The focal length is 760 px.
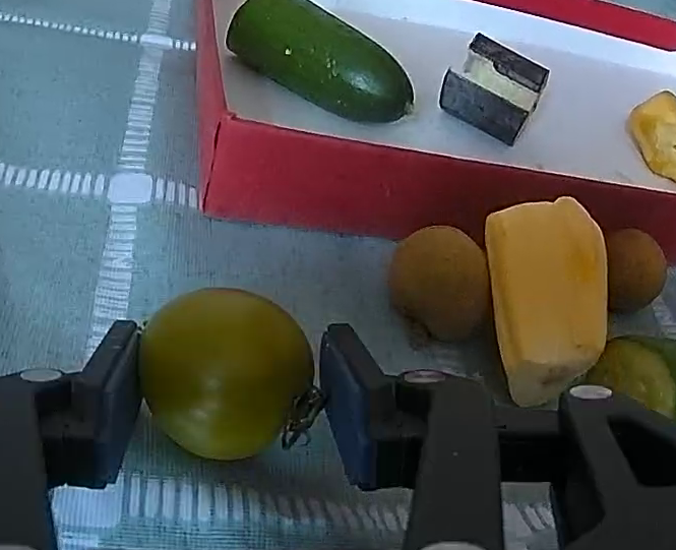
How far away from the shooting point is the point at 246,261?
0.21 metres

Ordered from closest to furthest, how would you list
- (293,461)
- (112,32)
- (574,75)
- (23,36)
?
1. (293,461)
2. (23,36)
3. (112,32)
4. (574,75)

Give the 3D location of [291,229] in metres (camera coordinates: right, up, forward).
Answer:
(-0.014, 0.014, 0.226)

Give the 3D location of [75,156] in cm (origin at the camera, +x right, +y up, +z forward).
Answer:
(-8.0, 3.6, 22.2)

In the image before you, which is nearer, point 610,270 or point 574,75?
point 610,270

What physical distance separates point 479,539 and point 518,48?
35.6 cm

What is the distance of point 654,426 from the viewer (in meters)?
0.09

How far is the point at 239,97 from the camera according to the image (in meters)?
0.27

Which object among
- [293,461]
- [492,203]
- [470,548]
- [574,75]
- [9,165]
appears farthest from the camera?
[574,75]

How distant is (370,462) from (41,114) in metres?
0.18

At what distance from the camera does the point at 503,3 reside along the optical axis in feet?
1.26

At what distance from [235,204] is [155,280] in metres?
0.04

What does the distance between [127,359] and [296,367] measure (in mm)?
31

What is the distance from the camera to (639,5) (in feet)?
1.90

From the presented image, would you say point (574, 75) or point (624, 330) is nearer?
point (624, 330)

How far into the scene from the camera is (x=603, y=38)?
40.8 cm

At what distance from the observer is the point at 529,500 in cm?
17.1

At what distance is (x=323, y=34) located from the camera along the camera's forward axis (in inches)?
10.34

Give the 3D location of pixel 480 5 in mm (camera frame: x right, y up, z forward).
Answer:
(78, 140, 382)

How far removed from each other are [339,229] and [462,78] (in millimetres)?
94

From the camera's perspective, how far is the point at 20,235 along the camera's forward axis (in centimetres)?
19.0

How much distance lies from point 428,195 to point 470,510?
0.16m
